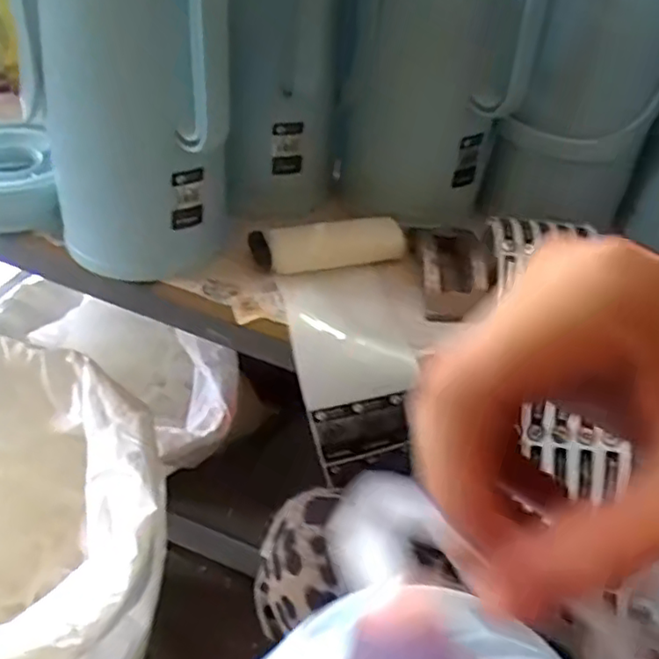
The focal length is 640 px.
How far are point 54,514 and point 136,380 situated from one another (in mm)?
498

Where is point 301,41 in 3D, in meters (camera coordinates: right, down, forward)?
(-0.025, -0.255, 0.564)

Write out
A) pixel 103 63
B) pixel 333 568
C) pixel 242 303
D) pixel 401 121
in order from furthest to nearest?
pixel 401 121
pixel 242 303
pixel 103 63
pixel 333 568

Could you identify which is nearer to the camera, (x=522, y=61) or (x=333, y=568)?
(x=333, y=568)

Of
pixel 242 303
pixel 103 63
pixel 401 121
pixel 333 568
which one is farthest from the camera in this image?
pixel 401 121

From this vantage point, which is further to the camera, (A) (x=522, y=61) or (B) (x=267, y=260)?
(A) (x=522, y=61)

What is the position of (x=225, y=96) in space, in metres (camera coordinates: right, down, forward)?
(-0.080, -0.178, 0.487)

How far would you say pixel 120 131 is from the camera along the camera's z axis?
521mm

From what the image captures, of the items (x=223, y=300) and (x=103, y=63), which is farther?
(x=223, y=300)

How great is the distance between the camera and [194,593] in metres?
0.851

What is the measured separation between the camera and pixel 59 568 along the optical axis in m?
0.554

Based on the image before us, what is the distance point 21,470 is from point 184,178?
0.351 meters

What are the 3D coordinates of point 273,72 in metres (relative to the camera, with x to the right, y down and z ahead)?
(-0.051, -0.233, 0.579)

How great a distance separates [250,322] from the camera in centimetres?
56.3

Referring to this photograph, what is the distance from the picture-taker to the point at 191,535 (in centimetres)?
89.8

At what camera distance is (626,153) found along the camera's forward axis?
1.998 ft

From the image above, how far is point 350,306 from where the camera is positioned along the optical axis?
0.579m

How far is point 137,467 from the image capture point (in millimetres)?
541

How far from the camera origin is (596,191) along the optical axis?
0.659 metres

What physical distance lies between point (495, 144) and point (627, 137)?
0.121 m

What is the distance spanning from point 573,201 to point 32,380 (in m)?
0.576

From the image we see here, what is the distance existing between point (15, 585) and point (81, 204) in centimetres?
34.3

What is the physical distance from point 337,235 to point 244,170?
0.116 m
